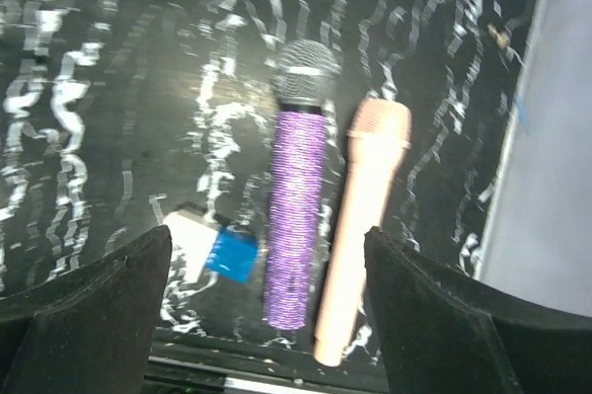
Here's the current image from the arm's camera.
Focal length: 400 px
**Question:** Tell me: left or right, which way does the cream microphone at pixel x=381, y=129 have to move in this photo to be in line with the gripper?
**Answer:** left

**Question:** Holding the gripper in place, does the purple rhinestone microphone at pixel x=308, y=68 have to shift left to align with it horizontally? Answer yes or no.
**Answer:** Yes.

**Question:** Ignoring horizontal offset, is the purple rhinestone microphone at pixel x=308, y=68 down or up from the cream microphone at pixel x=381, y=129 in the frame?
**Answer:** up

